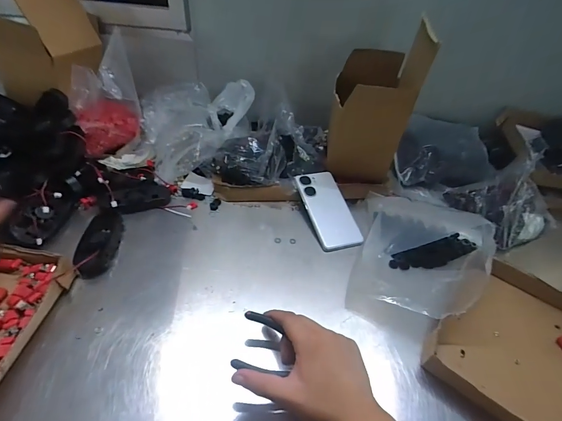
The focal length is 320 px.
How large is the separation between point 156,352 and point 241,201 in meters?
0.298

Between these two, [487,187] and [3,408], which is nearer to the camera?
[3,408]

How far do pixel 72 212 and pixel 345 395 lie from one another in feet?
1.671

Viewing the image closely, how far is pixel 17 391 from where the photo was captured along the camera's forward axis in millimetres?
338

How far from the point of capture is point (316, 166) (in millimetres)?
660

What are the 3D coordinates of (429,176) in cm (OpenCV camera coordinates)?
(31.3, -7.3, 66.9)

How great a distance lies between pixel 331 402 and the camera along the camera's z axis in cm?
30.3

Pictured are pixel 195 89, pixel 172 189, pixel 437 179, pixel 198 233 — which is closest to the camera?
pixel 198 233

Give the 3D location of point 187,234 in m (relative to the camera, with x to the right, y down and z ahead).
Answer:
(-0.156, 0.039, 0.528)

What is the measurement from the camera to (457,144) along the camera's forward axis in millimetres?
679

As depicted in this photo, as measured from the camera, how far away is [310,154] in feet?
2.233

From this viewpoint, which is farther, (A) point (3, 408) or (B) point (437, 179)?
(B) point (437, 179)

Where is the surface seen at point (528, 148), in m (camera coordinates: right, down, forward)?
(0.428, -0.107, 0.547)

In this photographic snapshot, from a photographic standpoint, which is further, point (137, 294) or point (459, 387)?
point (137, 294)

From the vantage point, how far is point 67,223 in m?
0.526

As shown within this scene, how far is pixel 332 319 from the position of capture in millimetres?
429

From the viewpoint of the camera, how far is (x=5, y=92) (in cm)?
64.2

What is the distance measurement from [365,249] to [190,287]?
11.28 inches

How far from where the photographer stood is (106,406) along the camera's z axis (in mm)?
334

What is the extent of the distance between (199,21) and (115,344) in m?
0.664

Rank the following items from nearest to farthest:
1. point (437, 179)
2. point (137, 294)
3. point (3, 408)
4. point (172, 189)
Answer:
point (3, 408) < point (137, 294) < point (172, 189) < point (437, 179)

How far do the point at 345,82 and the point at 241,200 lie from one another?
32.0 cm

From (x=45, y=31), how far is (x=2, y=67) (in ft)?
0.408
